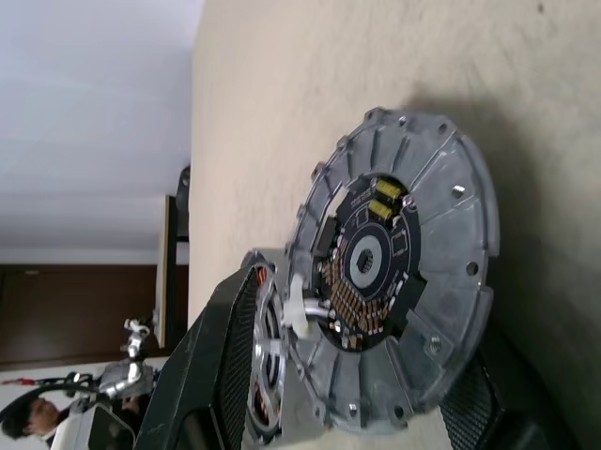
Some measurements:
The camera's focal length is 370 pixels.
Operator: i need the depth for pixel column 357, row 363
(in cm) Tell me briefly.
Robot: Looks like 9.3 cm.
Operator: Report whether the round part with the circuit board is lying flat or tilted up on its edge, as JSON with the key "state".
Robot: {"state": "tilted up on its edge"}
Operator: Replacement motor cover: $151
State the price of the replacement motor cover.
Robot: $151
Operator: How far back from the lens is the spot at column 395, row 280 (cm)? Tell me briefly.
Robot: About 8.8 cm from the camera.
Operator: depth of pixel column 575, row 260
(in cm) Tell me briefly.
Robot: Estimated at 7.4 cm.
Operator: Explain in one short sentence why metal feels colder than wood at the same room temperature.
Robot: Metal conducts heat away from your skin faster than wood does.
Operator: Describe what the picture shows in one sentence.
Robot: A black gripper is at a round grey part with a circuit board in its centre, above a pale surface, with a person and a robot arm in the background.
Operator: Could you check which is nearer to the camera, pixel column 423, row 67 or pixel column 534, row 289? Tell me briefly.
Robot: Going with pixel column 534, row 289.
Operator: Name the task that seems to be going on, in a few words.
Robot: gripping a round electronic part
